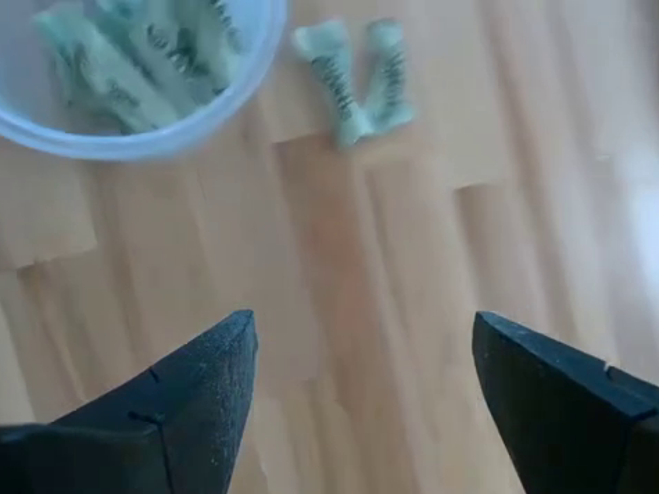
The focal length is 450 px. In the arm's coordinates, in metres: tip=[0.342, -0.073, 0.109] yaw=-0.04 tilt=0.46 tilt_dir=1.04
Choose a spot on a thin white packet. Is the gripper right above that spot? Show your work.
Thin white packet: at (318, 40)
Going straight down, the gripper lands at: (298, 298)
Gap right in the image ≈ 0.007 m
Gap up in the image ≈ 0.125 m
Image right, in the arm's axes = (cos(yaw), sin(yaw)) = (cos(-0.04), sin(-0.04)) = (0.999, -0.040)
Image up, in the arm's axes = (-sin(yaw), cos(yaw)) = (0.040, 0.999)
Move = gap right * image right + gap up * image up = 0.007 * (0.999, -0.040) + 0.125 * (0.040, 0.999) = (0.012, 0.125) m
Goal = tip + move = (0.342, -0.073) + (0.012, 0.125) = (0.354, 0.052) m
Length of the move = sqrt(0.012^2 + 0.125^2) = 0.126 m
Lined up (within 0.02 m)? 0.126 >= 0.02, so no
